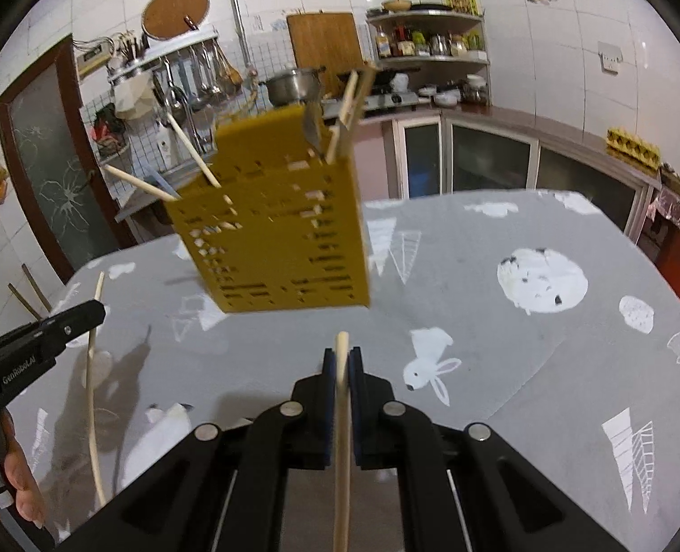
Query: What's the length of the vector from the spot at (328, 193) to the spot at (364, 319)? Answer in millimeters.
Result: Roughly 108 millimeters in a straight line.
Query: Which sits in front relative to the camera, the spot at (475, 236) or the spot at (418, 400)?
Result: The nearer one is the spot at (418, 400).
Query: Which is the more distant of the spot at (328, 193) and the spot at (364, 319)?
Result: That would be the spot at (364, 319).
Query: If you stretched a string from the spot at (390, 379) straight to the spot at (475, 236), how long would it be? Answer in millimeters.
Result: I get 196 millimeters.
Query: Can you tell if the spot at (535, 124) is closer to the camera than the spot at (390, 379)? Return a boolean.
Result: False
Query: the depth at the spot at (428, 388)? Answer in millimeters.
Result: Roughly 171 millimeters.
